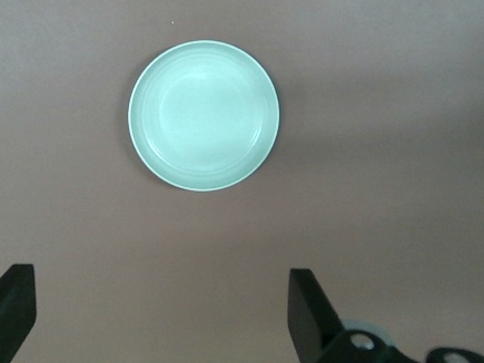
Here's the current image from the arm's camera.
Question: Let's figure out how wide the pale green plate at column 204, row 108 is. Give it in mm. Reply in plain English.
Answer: The span of the pale green plate at column 204, row 108 from edge to edge is 180 millimetres.

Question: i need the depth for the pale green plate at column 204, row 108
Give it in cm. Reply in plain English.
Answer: From where the picture was taken, the pale green plate at column 204, row 108 is about 53.6 centimetres away.

